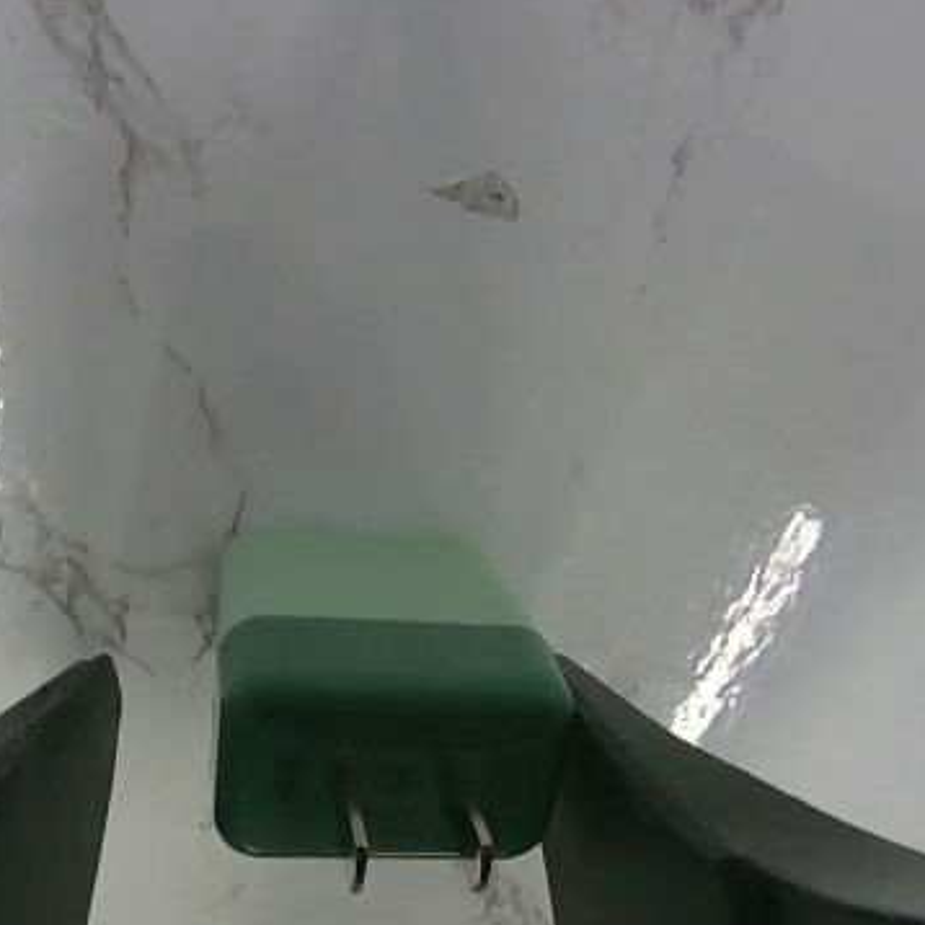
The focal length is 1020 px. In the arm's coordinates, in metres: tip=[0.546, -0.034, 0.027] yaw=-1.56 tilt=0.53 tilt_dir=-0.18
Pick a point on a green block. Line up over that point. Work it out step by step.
Green block: at (386, 680)
Spot straight below the gripper: (319, 683)
Offset right in the picture ≈ 0.004 m
Offset up in the picture ≈ 0.018 m
Picture right, in the arm's axes = (cos(yaw), sin(yaw)) = (cos(-1.56), sin(-1.56)) = (0.011, -1.000)
Picture up, in the arm's axes = (-sin(yaw), cos(yaw)) = (1.000, 0.011)
Move = offset right × picture right + offset up × picture up = 0.004 × (0.011, -1.000) + 0.018 × (1.000, 0.011) = (0.018, -0.004) m
Target = tip + move = (0.546, -0.034) + (0.018, -0.004) = (0.564, -0.038) m
Distance to move = √(0.018² + (-0.004)²) = 0.018 m
Lined up to begin with (within 0.02 m)? 0.018 < 0.02, so yes
